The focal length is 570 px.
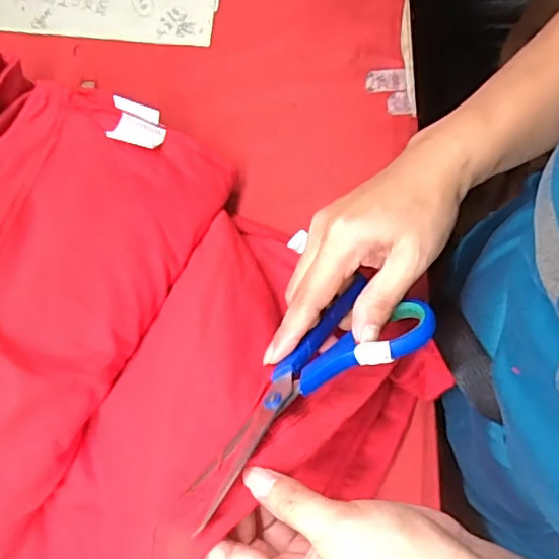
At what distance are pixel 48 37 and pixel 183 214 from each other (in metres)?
0.214

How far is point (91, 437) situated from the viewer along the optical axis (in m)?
0.380

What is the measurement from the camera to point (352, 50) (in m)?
0.485

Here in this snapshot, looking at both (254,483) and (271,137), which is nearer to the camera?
(254,483)

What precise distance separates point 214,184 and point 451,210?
6.78 inches

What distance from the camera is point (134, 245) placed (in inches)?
15.26

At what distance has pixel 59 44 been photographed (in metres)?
0.481

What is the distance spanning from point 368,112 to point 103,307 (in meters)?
0.261

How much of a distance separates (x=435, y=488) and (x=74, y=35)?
457mm

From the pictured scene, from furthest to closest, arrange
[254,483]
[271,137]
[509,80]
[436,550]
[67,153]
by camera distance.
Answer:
[271,137] > [67,153] > [509,80] > [254,483] > [436,550]

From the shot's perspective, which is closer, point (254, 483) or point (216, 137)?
point (254, 483)

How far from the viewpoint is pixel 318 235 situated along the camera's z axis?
32.4 centimetres

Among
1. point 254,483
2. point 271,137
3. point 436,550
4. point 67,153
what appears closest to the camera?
point 436,550

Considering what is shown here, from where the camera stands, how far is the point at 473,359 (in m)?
0.337

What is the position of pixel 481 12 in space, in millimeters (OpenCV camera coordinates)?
(369, -487, 1121)

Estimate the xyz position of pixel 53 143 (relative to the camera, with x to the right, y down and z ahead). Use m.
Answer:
(-0.159, -0.095, 0.401)

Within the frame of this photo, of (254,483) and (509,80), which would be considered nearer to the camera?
(254,483)

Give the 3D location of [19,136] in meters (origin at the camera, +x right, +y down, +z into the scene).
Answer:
(-0.183, -0.099, 0.400)

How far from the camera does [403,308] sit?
1.069 ft

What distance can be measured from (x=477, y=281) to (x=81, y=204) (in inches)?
10.53

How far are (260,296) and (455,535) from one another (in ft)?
0.576

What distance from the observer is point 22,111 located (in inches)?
16.01

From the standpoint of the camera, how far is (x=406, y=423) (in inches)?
15.75
